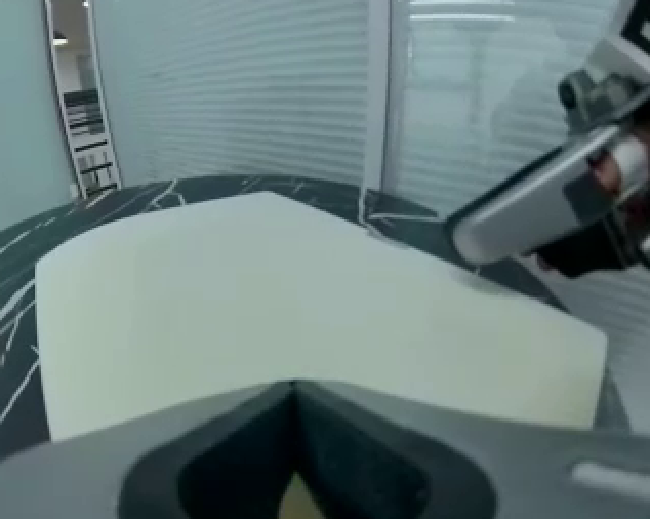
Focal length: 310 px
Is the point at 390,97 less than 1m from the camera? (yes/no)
yes

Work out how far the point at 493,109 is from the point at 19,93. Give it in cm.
214.9cm

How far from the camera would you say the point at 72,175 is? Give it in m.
1.553m

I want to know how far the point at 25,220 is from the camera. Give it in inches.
15.7in

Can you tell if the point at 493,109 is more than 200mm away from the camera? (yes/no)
yes

